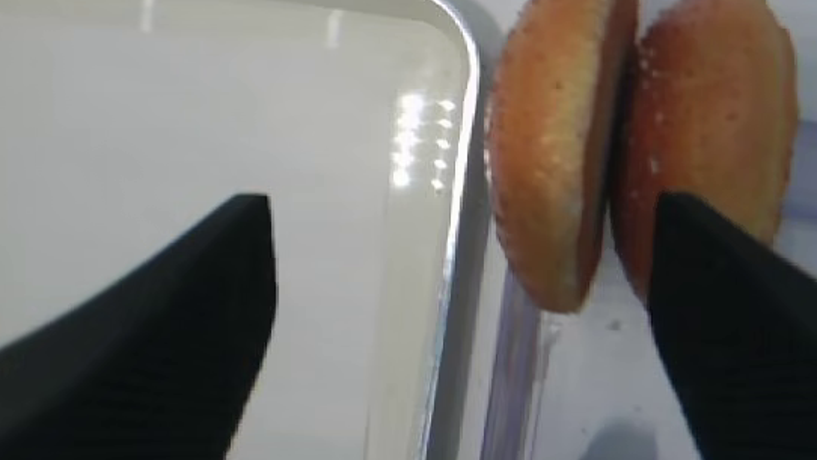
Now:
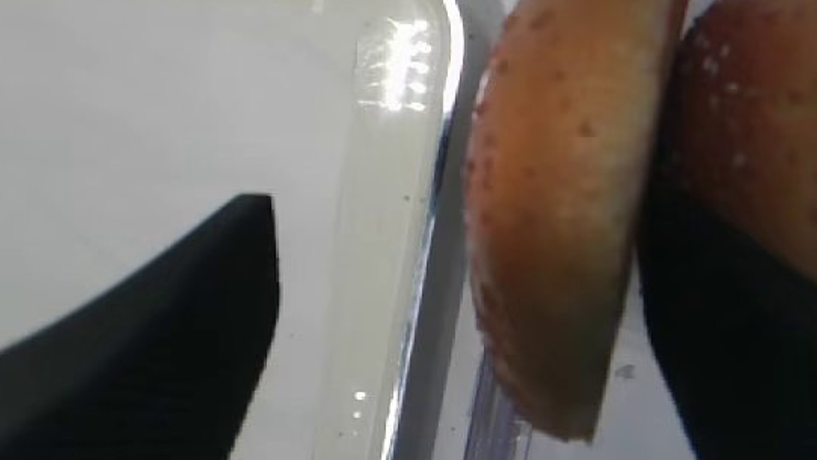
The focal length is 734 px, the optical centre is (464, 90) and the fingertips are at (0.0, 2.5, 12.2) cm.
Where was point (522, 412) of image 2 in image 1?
[529, 285]
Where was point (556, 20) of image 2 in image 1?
[538, 26]
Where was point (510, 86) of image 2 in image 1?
[512, 68]
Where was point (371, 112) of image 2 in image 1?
[408, 128]
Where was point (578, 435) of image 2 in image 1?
[571, 308]
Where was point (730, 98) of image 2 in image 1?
[654, 80]
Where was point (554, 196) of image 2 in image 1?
[540, 125]
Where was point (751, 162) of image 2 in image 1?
[665, 116]
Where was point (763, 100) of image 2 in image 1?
[672, 78]
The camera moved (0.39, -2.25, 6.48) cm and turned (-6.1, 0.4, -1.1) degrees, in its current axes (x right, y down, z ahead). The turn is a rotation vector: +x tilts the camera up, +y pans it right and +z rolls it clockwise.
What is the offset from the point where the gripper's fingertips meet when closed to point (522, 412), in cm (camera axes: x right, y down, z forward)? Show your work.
Same point in image 1: (529, 285)
Lens distortion: small
Corrected for the turn = (529, 285) rotated by (6.1, -0.4, 1.1) degrees = (520, 204)
Shift in y = 204 − 412 = -208 px
Pixels from centre = 204 − 90 = 114 px
Depth = (focal length × move down − pixels from centre × move ahead) ÷ shift = (734 × (-2.25) − 114 × 6.48) ÷ (-208) = (-1651.5 − 738.72) ÷ (-208) = -2390.22 ÷ (-208) = 11.5 cm
Right of the camera = (x − centre x) × depth ÷ focal length = (522 − 464) × 11.5 ÷ 734 = 0.9 cm
Down from the camera = (y − centre y) × depth ÷ focal length = (412 − 90) × 11.5 ÷ 734 = 5.0 cm
From the fingertips = (right, down, depth) − fingertips = (0.9, 5.0, 11.5) − (0.0, 2.5, 12.2) = (0.9, 2.5, -0.7) cm
Is that point where the fingertips would close? no
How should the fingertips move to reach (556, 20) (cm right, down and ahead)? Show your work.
Same point in image 1: (538, 26)
Lens distortion: small
Corrected for the turn = (538, 26) rotated by (6.1, -0.4, 1.1) degrees = (536, -52)
Shift in y = -52 − 20 = -72 px
Pixels from centre = -52 − 90 = -142 px
Depth = (focal length × move down − pixels from centre × move ahead) ÷ shift = (734 × (-2.25) − (-142) × 6.48) ÷ (-72) = (-1651.5 − (-920.16)) ÷ (-72) = -731.34 ÷ (-72) = 10.2 cm
Right of the camera = (x − centre x) × depth ÷ focal length = (556 − 464) × 10.2 ÷ 734 = 1.3 cm
Down from the camera = (y − centre y) × depth ÷ focal length = (20 − 90) × 10.2 ÷ 734 = -1.0 cm
From the fingertips = (right, down, depth) − fingertips = (1.3, -1.0, 10.2) − (0.0, 2.5, 12.2) = (1.3, -3.5, -2.0) cm
Is that point where the fingertips would close? no
